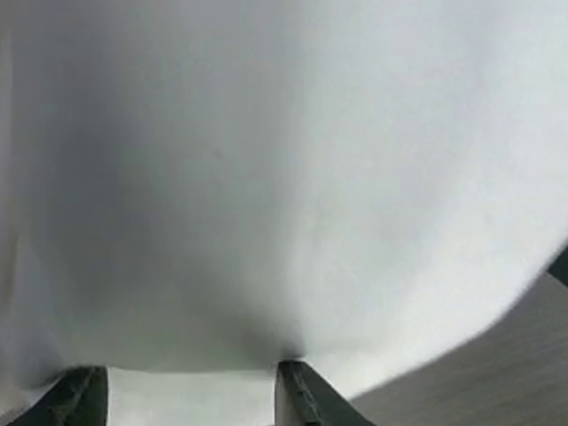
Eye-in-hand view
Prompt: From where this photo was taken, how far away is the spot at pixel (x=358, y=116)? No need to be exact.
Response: It's roughly 15cm from the lens.

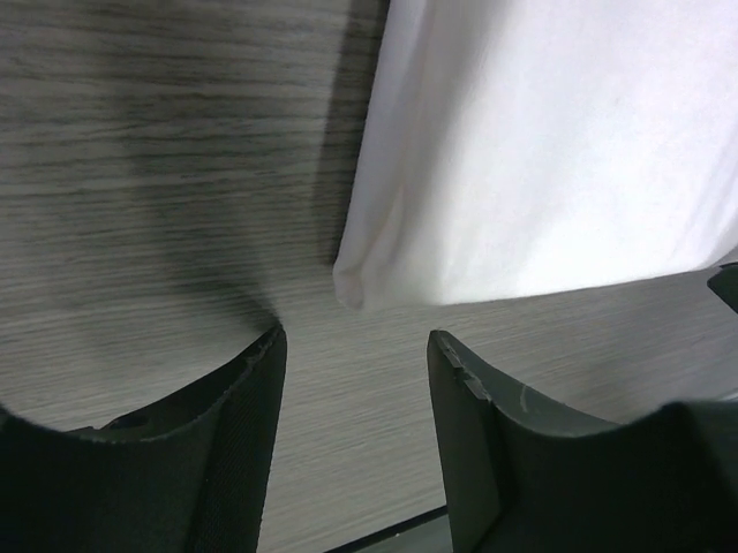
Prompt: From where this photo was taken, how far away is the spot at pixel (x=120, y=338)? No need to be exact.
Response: It's roughly 13cm from the lens.

